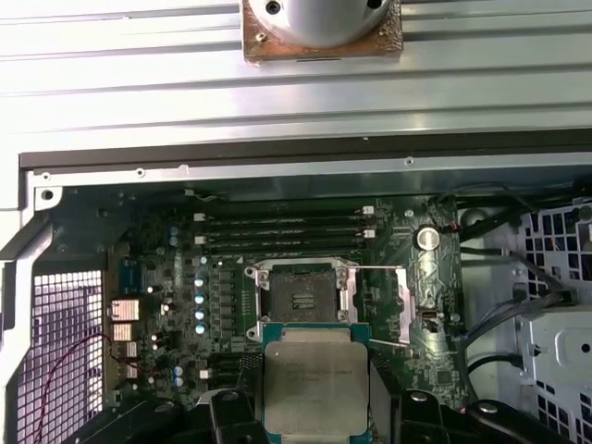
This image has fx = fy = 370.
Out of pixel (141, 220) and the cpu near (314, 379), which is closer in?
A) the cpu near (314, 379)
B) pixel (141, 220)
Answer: A
